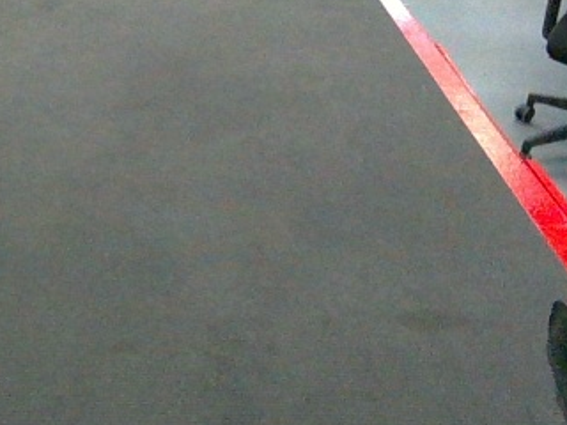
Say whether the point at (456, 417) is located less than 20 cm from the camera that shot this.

no

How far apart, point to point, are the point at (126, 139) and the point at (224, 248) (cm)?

17.7 cm

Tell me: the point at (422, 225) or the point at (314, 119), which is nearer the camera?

the point at (422, 225)

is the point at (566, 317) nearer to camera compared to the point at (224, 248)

yes

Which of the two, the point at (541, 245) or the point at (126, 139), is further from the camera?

the point at (126, 139)

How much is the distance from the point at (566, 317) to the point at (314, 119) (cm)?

55.4 cm

